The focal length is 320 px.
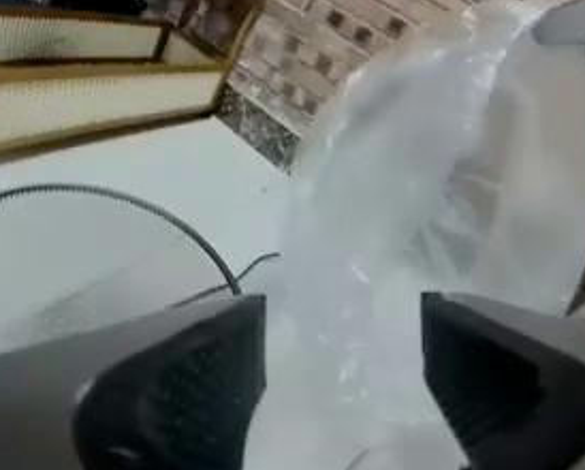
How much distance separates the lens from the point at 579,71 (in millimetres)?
137

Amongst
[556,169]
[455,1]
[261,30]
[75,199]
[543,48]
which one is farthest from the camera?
[261,30]

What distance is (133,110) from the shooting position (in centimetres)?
64.7

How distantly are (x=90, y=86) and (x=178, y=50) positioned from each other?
0.446 metres

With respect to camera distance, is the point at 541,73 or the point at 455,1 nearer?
the point at 541,73

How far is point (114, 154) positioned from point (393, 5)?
71.5cm

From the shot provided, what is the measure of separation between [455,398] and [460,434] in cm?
1.2

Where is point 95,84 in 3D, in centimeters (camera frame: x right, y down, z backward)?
(-37.5, -25.3, -51.8)

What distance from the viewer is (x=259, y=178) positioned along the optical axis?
84.7 cm

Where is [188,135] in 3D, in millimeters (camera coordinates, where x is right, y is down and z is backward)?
(-280, -251, -822)

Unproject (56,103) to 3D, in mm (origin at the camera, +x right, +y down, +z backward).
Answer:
(-422, -200, -483)

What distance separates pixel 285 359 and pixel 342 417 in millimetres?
128

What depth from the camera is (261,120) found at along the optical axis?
879 mm

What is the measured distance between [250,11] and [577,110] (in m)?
0.817

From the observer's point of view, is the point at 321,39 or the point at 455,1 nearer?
the point at 455,1

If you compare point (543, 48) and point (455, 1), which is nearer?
point (543, 48)

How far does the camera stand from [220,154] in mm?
834

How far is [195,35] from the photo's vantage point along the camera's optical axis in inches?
33.70

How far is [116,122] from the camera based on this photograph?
0.636 m

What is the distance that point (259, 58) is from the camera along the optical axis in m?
0.813

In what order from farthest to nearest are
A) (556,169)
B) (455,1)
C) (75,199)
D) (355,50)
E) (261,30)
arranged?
1. (261,30)
2. (355,50)
3. (455,1)
4. (75,199)
5. (556,169)

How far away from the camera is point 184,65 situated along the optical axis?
2.176ft

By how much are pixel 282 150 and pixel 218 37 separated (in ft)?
1.311
